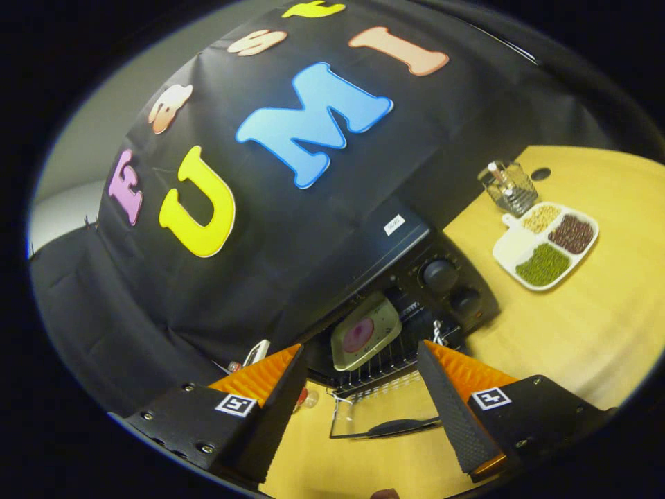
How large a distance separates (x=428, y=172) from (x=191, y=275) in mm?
839

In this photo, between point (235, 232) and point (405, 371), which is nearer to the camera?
point (405, 371)

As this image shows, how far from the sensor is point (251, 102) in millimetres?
430

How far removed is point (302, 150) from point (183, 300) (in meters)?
0.79

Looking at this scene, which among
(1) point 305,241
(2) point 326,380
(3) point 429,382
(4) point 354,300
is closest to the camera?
(3) point 429,382

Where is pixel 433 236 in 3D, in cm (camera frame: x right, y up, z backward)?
(10.1, 1.5, -20.5)

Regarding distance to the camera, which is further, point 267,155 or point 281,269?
point 281,269

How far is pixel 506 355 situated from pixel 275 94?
0.74 meters

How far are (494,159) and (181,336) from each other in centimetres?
144.6

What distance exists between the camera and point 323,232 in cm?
56.2

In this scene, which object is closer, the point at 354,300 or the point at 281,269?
the point at 354,300

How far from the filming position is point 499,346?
19.7cm

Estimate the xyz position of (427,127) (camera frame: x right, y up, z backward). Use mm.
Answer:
(210, 326, -406)

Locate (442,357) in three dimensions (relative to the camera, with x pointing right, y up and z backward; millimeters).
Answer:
(63, -72, -104)

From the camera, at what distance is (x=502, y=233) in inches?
12.89

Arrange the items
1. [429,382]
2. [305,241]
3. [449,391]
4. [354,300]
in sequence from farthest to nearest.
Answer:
[305,241] → [354,300] → [429,382] → [449,391]

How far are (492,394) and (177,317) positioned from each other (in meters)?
1.12

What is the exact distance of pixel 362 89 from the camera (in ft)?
1.27

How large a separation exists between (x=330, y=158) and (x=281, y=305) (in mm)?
524

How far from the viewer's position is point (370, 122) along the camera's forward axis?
42.3 centimetres

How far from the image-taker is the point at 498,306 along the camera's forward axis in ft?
0.75

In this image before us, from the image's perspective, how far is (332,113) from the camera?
16.78 inches

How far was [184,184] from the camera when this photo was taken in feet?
1.78
